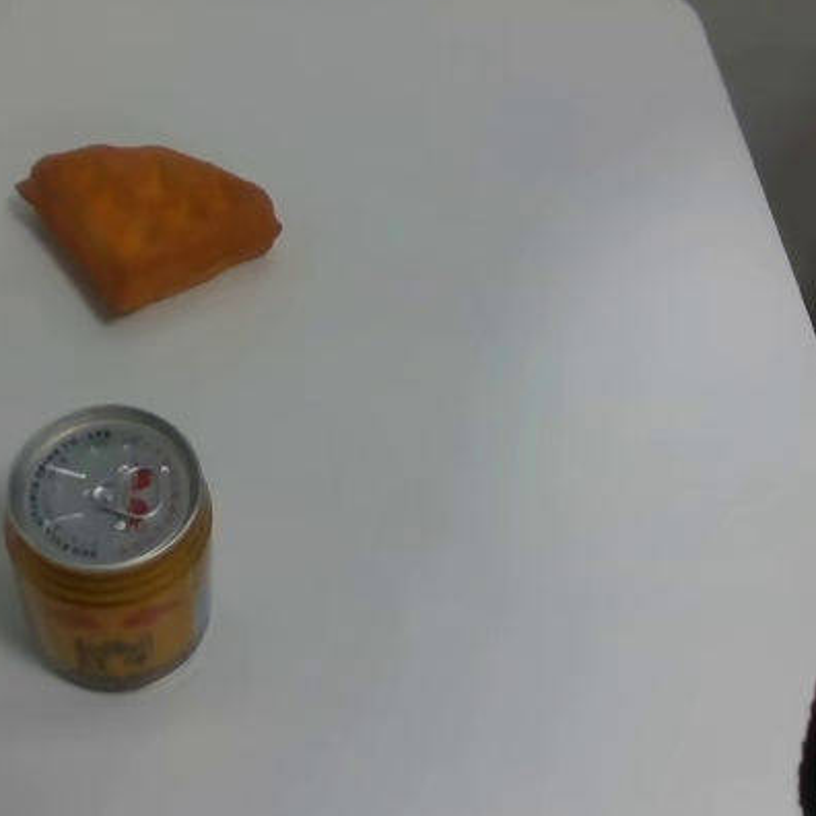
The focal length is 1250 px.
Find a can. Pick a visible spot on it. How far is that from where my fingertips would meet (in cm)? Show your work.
Where the fingertips would meet: pixel (335, 709), depth ≈ 12.0 cm
Can: pixel (110, 547), depth ≈ 37.3 cm
Forward = object depth - fingertip depth = 37.3 - 12.0 = 25.3 cm
Right of the fingertips ≈ -6.2 cm
Down from the fingertips ≈ 1.5 cm
Straight-line distance = √(forward² + right² + down²) = √(25.3² + (-6.2)² + 1.5²) = 26.1 cm
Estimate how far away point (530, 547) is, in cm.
48.3
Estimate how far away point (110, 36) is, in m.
0.655
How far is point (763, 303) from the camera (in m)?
0.574
